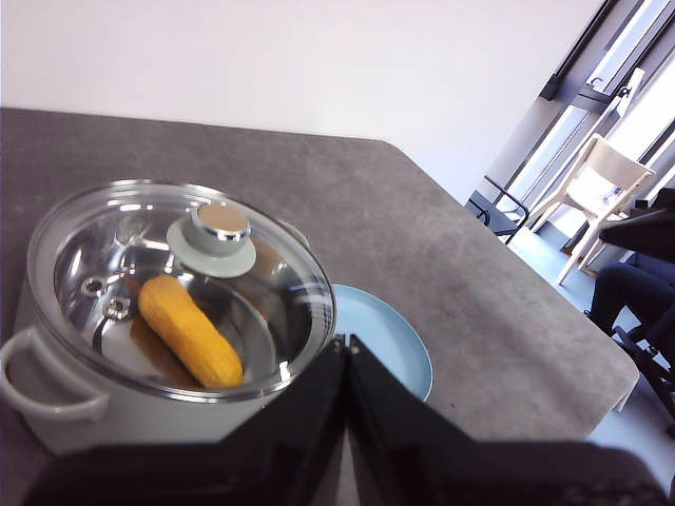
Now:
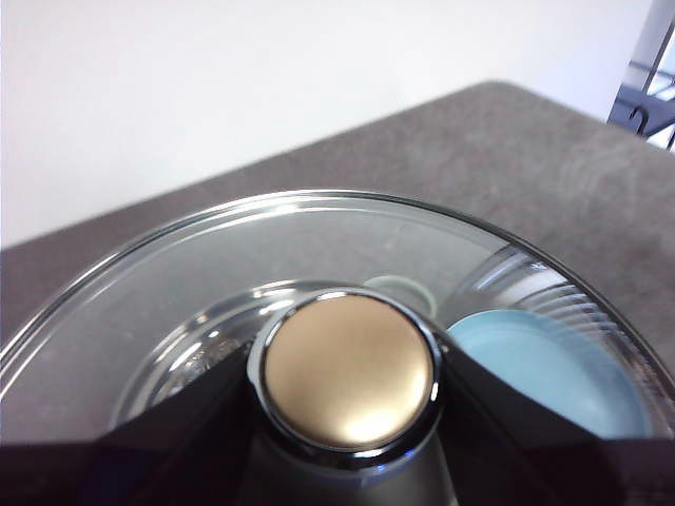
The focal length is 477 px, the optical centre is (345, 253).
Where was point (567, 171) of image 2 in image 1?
[421, 221]
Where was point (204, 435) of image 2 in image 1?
on the gripper
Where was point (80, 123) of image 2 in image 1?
[33, 19]
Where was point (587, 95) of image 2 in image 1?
[450, 185]
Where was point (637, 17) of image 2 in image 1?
[500, 140]
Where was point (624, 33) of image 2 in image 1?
[488, 148]
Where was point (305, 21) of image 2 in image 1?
[259, 25]
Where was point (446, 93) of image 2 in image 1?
[349, 135]
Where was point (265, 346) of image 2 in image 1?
moved
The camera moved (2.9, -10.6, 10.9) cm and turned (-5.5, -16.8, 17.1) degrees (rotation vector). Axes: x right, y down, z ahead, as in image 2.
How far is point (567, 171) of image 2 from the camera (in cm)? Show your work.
In image 1: (421, 221)
Lens distortion: small
Corrected for the turn = (421, 221) rotated by (5.5, 16.8, -17.1) degrees = (554, 124)
Shift in y = 124 - 171 = -47 px
Pixels from centre = 124 - 253 = -129 px
Depth = (focal length × move down - pixels from centre × move ahead) / shift = (477 × (-10.6) - (-129) × 10.9) / (-47) = (-5056.2 - (-1406.1)) / (-47) = -3650.1 / (-47) = 77.7 cm
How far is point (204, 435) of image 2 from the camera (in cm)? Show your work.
In image 1: it moves with the camera, so can't triangulate
Depth ≈ 8.6 cm
